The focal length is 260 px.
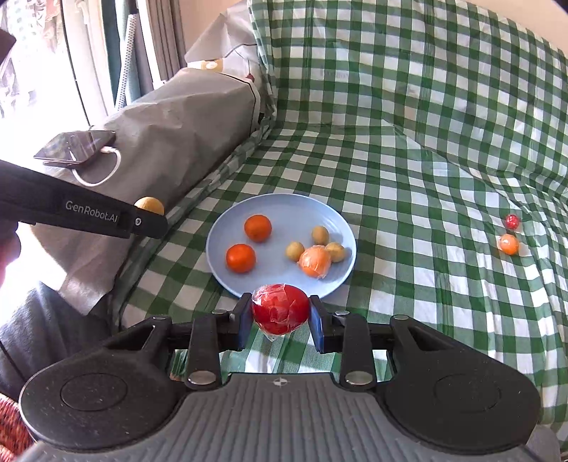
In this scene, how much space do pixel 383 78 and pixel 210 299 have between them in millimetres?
597

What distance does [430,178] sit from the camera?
490mm

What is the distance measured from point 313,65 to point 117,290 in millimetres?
636

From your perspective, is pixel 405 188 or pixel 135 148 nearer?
pixel 135 148

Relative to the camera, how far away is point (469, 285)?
0.317m

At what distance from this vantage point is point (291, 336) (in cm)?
28.5

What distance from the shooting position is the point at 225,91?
46.0cm

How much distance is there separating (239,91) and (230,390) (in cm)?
54.8

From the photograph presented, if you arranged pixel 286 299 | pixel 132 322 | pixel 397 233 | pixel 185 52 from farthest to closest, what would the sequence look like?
pixel 185 52, pixel 397 233, pixel 132 322, pixel 286 299

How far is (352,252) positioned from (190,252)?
225mm

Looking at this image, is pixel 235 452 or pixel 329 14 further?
pixel 329 14

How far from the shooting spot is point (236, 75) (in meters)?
0.535

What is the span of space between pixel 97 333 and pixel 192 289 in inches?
5.67

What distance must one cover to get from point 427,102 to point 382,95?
4.43 inches

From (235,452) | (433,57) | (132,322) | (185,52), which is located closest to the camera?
(235,452)

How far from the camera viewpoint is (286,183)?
1.568 ft

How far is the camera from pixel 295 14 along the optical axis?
0.497 meters

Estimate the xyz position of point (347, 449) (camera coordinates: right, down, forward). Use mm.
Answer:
(12, 38, 36)

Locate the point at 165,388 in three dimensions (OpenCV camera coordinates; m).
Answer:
(-0.027, 0.035, 0.050)

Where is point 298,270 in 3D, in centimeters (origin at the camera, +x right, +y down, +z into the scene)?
(2.1, 4.2, 33.8)

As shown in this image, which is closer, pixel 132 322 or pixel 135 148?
pixel 132 322

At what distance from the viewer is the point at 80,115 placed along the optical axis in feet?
2.561

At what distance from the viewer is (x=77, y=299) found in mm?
245
